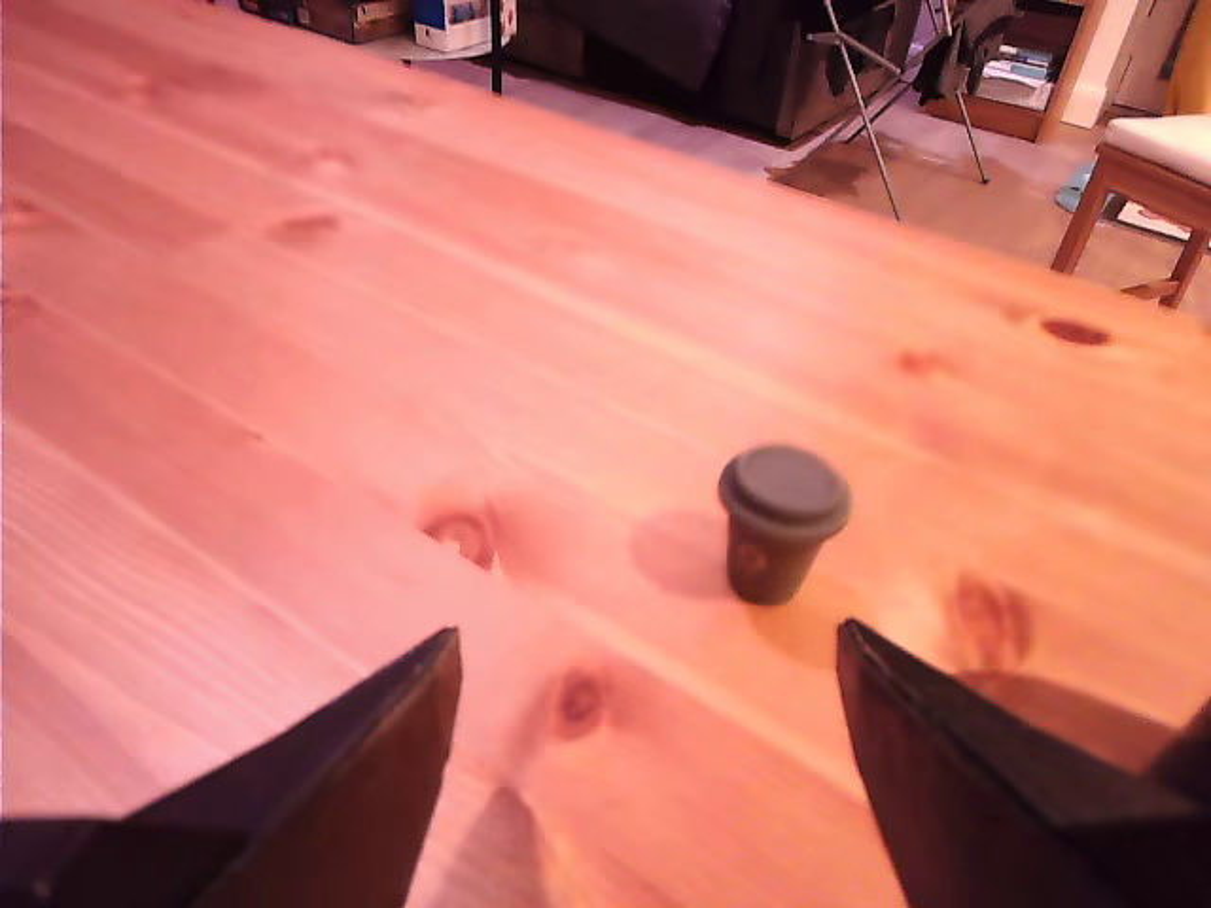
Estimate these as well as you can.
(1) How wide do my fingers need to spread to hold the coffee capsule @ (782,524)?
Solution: about 3.2 centimetres
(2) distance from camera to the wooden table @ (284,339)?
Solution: about 34.5 centimetres
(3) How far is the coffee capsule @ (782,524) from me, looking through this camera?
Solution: about 22.7 centimetres
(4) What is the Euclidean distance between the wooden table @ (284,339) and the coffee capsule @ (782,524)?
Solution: about 22.2 centimetres
